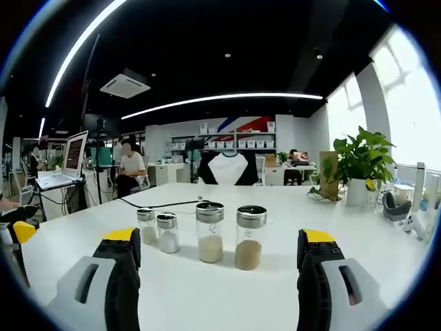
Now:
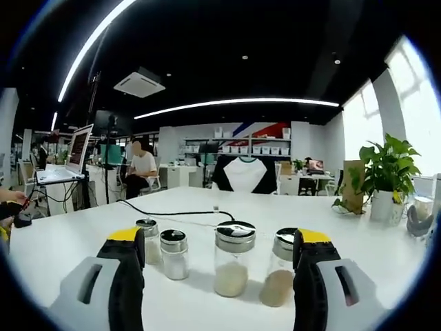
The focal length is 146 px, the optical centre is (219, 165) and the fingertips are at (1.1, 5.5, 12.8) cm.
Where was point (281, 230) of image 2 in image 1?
[244, 208]
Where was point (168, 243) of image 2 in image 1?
[162, 221]
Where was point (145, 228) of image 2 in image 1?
[144, 214]
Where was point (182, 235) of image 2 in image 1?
[173, 216]
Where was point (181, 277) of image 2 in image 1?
[173, 251]
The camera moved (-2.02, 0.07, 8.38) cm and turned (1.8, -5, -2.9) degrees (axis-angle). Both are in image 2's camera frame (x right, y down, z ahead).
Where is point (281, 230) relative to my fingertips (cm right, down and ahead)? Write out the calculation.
Match in image 1: (244, 208)
Lens distortion: too large to triangulate
Depth ≈ 16.5 cm
Right of the camera ≈ 8.2 cm
Down from the camera ≈ 8.6 cm
Offset = (right, down, depth) − fingertips = (8.2, 8.6, 16.5) − (1.1, 5.5, 12.8) = (7.1, 3.1, 3.7) cm
Would closing now pinch that exact spot? no
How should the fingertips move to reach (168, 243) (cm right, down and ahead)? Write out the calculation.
Match in image 1: (162, 221)
Lens distortion: too large to triangulate
Depth ≈ 18.8 cm
Right of the camera ≈ -7.6 cm
Down from the camera ≈ 11.8 cm
Offset = (right, down, depth) − fingertips = (-7.6, 11.8, 18.8) − (1.1, 5.5, 12.8) = (-8.7, 6.3, 6.0) cm
Would closing now pinch that exact spot? no
